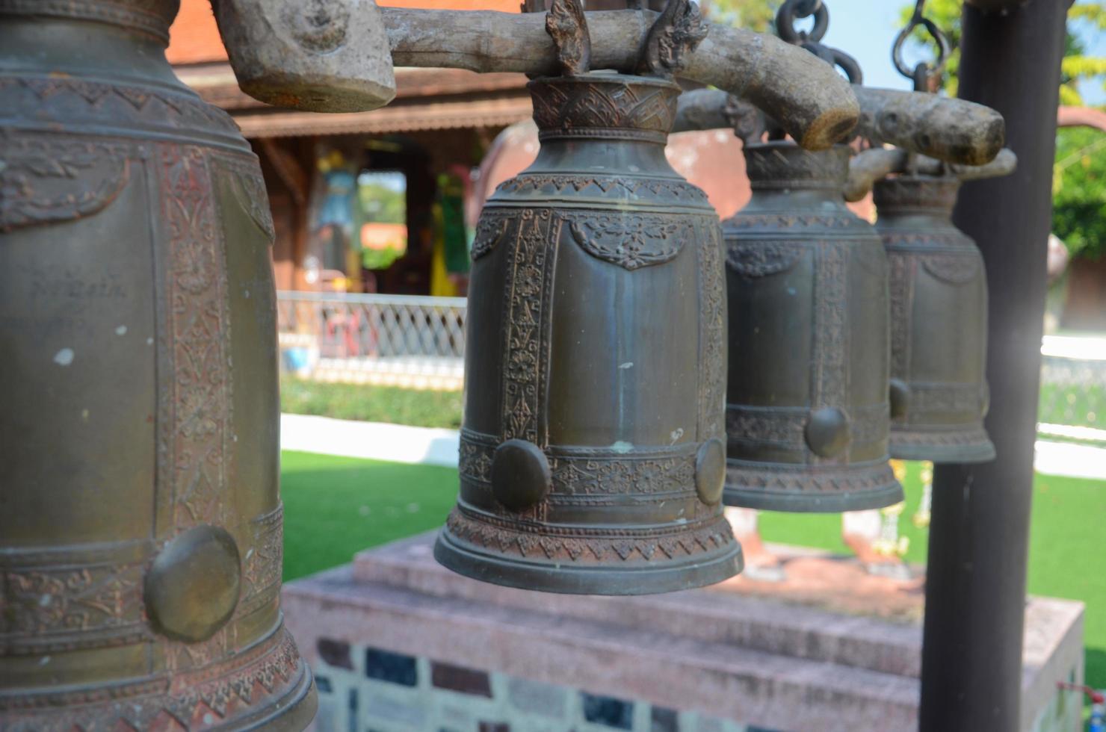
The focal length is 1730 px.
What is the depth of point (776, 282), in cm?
249.9
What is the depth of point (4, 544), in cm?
145.9
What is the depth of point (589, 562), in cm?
199.3
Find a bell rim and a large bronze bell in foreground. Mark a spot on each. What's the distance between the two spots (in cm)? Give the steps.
Bell rim: at (587, 577), depth ~ 197.9 cm
Large bronze bell in foreground: at (594, 361), depth ~ 199.0 cm
Difference across the image ~ 24.8 cm
Depth difference = 199.0 - 197.9 = 1.1 cm
Total distance = sqrt(difference across the image**2 + depth difference**2) = sqrt(24.8**2 + 1.1**2) = 24.8 cm
